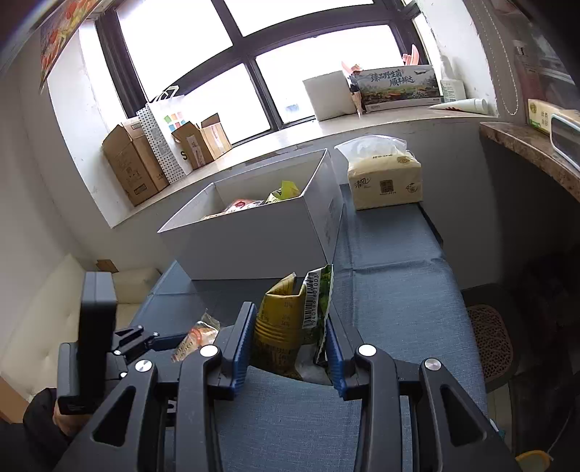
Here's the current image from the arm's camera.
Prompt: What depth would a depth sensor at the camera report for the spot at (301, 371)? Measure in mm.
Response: around 97 mm

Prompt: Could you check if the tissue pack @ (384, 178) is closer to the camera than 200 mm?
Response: no

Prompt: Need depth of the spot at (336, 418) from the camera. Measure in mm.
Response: around 152 mm

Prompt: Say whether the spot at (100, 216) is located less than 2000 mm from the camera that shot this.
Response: yes

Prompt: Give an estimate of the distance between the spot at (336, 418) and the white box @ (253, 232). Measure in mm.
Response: around 234 mm

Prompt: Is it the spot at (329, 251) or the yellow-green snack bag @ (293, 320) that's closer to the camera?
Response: the yellow-green snack bag @ (293, 320)

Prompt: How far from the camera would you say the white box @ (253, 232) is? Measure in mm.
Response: around 286 mm

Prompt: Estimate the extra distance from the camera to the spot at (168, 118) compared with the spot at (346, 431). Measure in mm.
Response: around 639 mm

